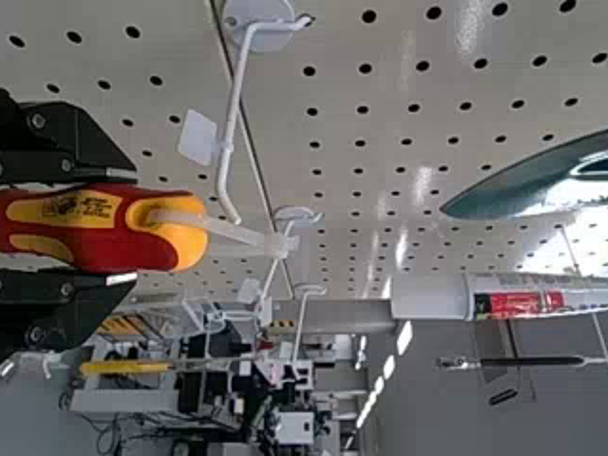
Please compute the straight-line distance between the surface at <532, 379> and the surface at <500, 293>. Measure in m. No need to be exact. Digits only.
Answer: 3.59
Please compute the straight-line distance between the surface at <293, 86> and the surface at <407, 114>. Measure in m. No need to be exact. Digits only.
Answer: 0.07
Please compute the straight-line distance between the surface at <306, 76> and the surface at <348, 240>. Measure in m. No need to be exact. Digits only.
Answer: 0.19
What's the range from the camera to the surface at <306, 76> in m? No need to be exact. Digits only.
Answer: 0.22
